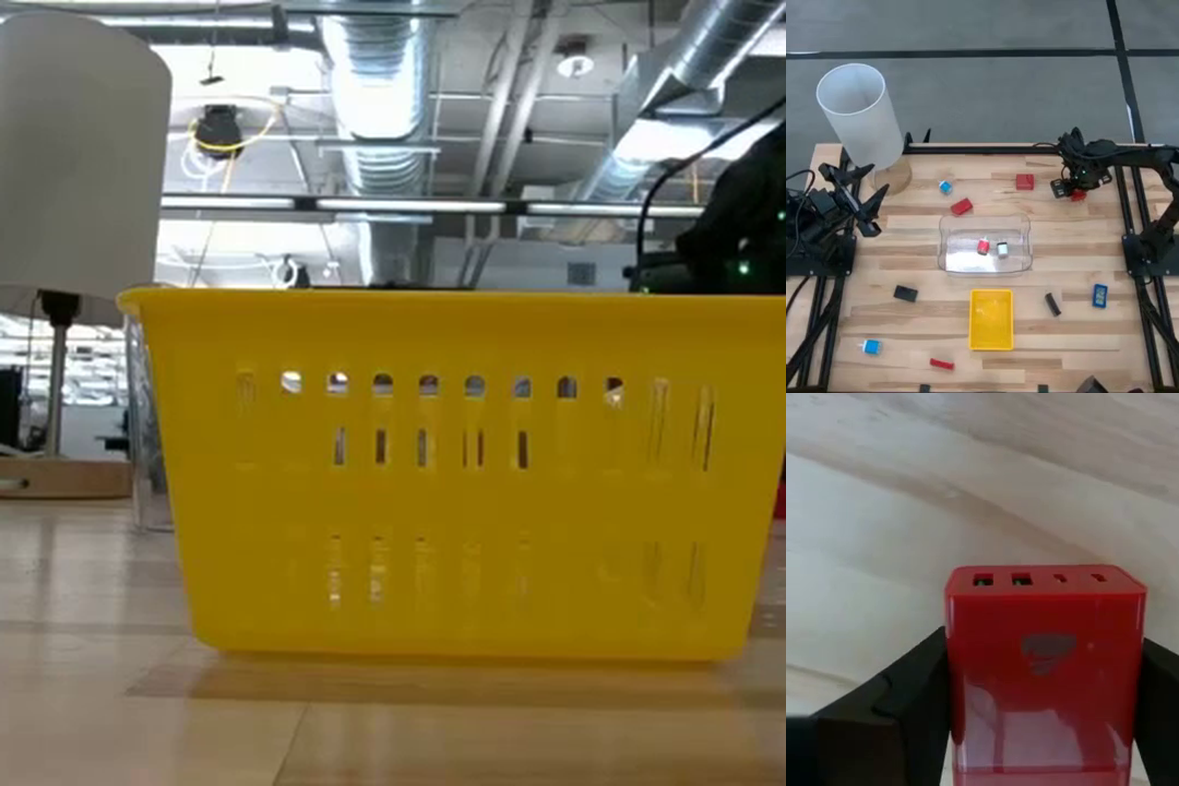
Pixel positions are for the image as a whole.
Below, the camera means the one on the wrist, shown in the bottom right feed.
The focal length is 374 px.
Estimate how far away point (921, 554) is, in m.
0.103
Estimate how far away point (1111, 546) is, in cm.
10.4
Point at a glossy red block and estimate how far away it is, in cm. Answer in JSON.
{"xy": [1045, 673], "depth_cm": 8.4}
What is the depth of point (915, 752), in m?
0.068
